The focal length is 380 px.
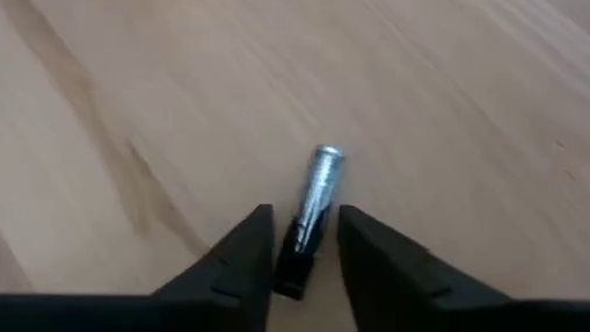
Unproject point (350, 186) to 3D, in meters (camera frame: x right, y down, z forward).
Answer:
(0.016, 0.006, 0.113)

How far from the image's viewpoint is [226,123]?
0.382 ft

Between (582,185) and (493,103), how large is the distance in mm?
34

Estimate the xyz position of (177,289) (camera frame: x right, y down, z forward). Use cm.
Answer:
(-1.9, 2.0, 5.9)

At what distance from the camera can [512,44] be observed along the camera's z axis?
0.406ft

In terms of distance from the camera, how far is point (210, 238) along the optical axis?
109mm

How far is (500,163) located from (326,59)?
0.202 feet

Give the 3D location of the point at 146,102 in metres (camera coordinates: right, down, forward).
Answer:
(-0.048, -0.020, 0.117)

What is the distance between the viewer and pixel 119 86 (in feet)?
0.39

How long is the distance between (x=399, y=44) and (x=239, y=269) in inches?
3.62

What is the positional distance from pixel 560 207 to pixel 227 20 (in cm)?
11.8

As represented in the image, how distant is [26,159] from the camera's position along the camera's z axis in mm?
113

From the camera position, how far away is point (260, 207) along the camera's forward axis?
104mm

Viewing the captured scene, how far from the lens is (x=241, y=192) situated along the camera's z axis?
11.2cm

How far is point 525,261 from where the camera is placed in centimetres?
11.0

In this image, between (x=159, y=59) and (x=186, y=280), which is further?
(x=159, y=59)

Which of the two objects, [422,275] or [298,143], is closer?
[422,275]

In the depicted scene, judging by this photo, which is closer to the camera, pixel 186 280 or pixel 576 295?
pixel 186 280

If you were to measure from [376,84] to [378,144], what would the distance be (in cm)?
2.0

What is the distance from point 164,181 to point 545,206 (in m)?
0.11

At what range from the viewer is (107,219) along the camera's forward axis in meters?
0.11
